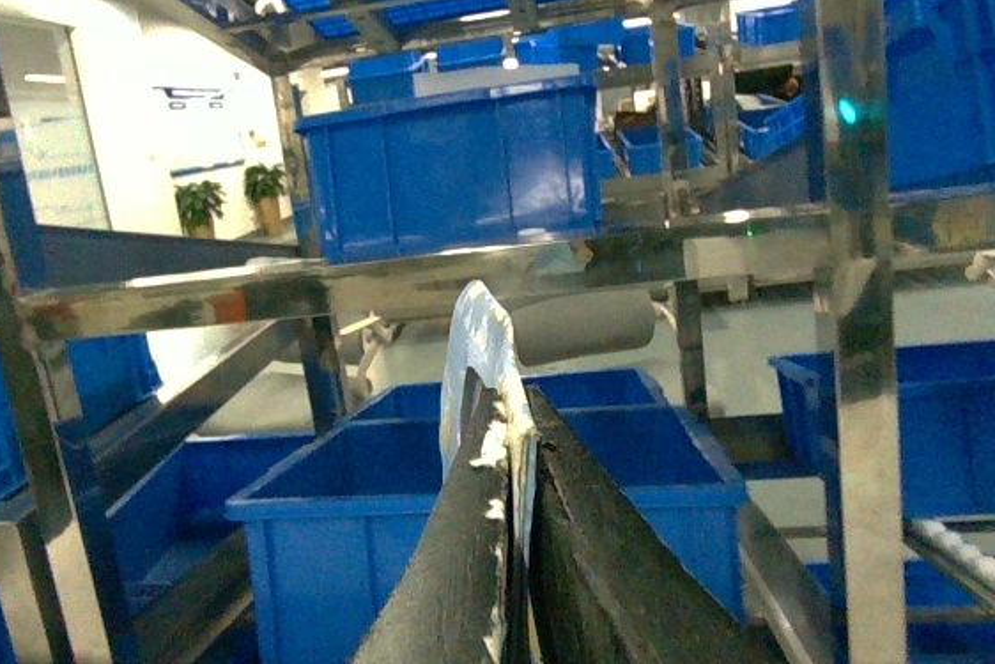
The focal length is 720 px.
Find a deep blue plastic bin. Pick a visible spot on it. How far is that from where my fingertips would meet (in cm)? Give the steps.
Where the fingertips would meet: pixel (510, 416), depth ≈ 10.0 cm
Deep blue plastic bin: pixel (395, 167), depth ≈ 83.4 cm
Forward = object depth - fingertip depth = 83.4 - 10.0 = 73.4 cm
Right of the fingertips ≈ -7.0 cm
Down from the fingertips ≈ -12.5 cm
Total distance = √(forward² + right² + down²) = √(73.4² + (-7.0)² + (-12.5)²) = 74.8 cm
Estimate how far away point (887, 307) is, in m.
0.480
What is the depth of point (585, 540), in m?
0.071
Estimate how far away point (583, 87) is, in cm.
78.8
